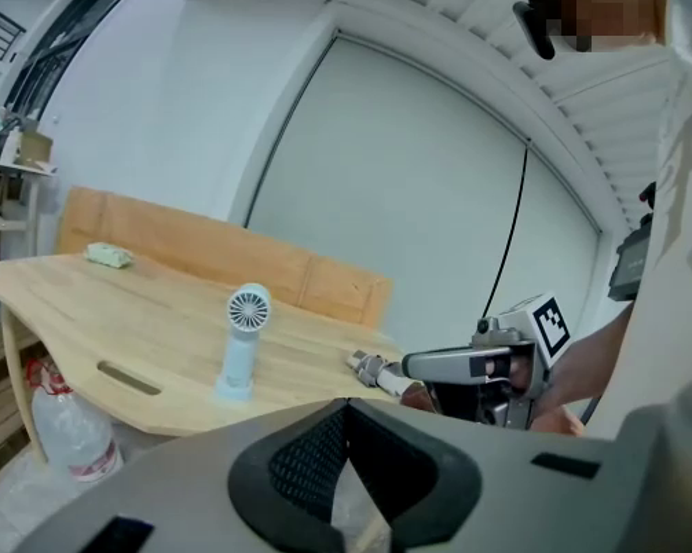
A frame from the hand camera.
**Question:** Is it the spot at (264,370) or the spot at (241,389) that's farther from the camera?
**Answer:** The spot at (264,370).

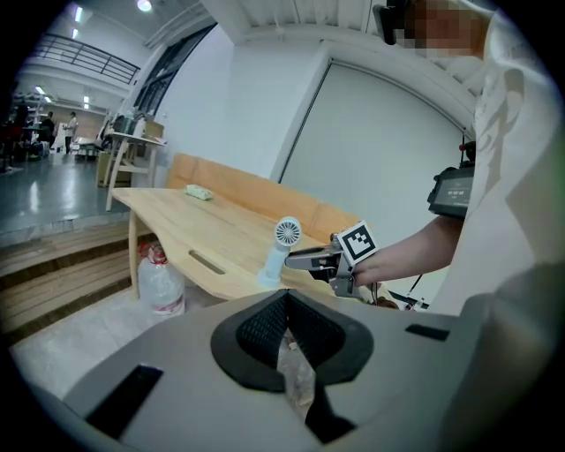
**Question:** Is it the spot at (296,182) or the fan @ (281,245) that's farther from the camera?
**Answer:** The spot at (296,182).

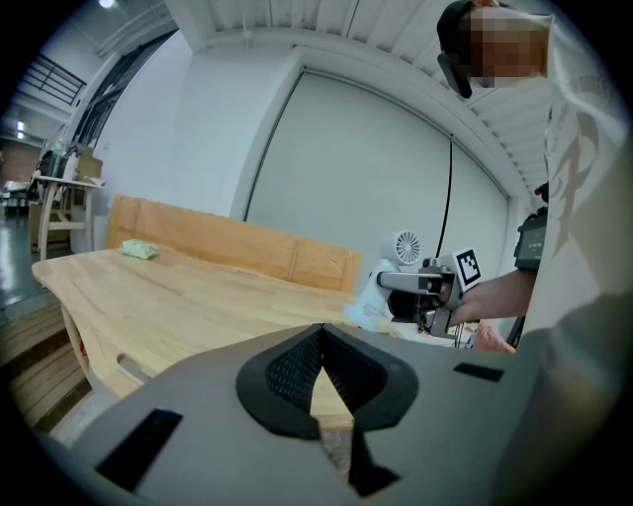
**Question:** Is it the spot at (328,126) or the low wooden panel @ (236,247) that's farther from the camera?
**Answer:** The spot at (328,126).

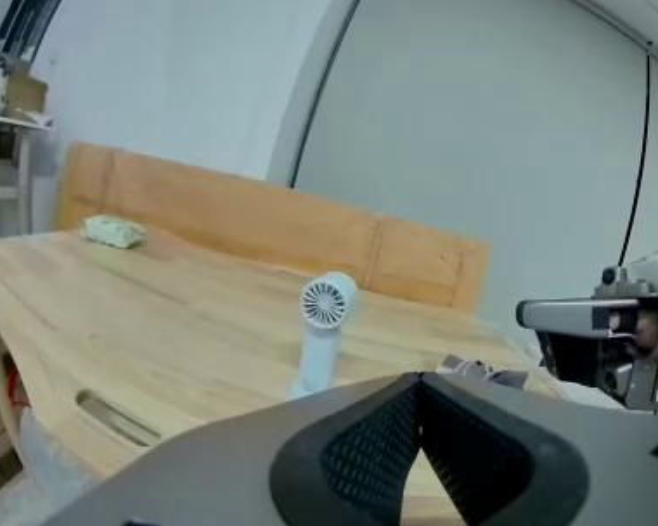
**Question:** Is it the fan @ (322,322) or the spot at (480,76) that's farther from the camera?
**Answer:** The spot at (480,76).

